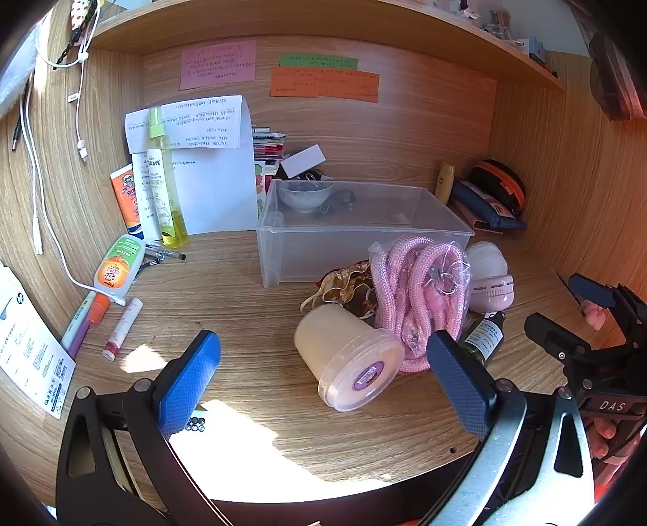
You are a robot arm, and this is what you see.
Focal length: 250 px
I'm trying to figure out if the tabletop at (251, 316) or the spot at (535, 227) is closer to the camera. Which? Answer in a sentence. Out of the tabletop at (251, 316) and the spot at (535, 227), closest to the camera is the tabletop at (251, 316).
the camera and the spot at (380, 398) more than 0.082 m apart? yes
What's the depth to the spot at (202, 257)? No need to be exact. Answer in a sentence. The camera sees the spot at (202, 257) at a depth of 0.32 m.
